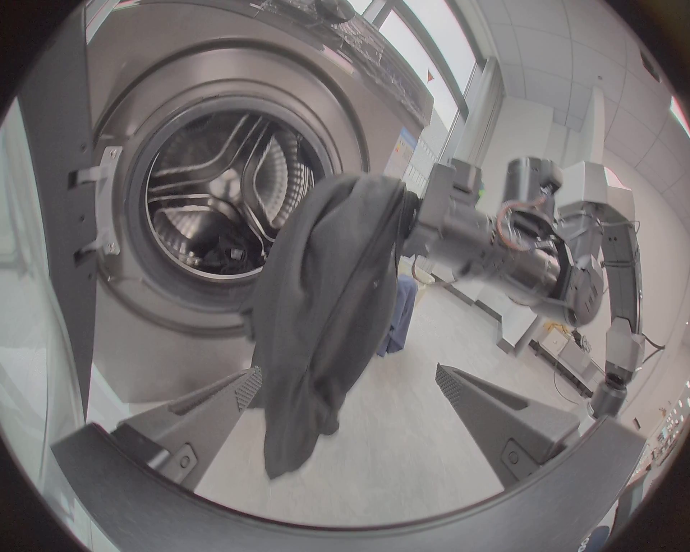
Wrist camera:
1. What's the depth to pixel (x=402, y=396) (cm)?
59.8
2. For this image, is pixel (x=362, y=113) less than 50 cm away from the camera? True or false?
true
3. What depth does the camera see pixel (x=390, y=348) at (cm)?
69.2
